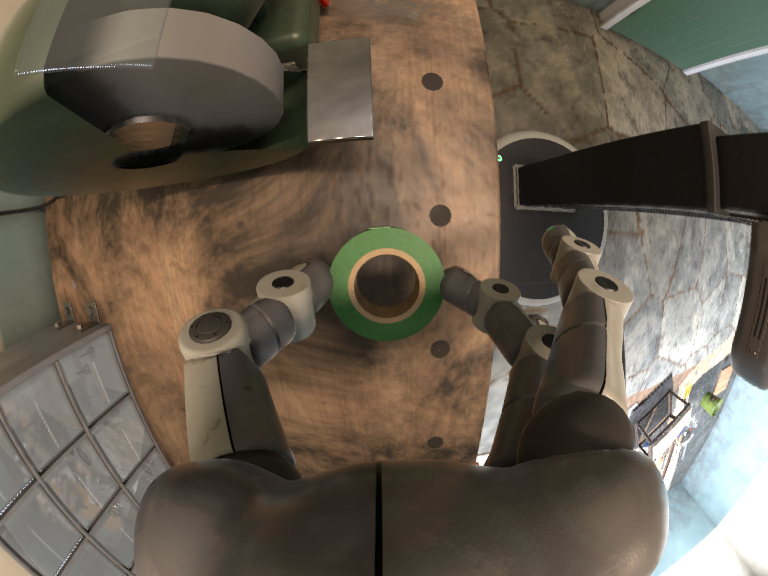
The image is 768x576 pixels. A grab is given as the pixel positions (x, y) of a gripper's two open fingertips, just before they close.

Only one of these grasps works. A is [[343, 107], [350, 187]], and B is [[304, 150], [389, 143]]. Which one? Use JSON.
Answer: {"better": "B", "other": "finger_hits_object"}

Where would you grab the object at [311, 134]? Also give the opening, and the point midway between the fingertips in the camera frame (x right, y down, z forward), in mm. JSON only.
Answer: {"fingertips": [[300, 110], [393, 104]], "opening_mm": 55, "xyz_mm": [-22, -107, 149]}

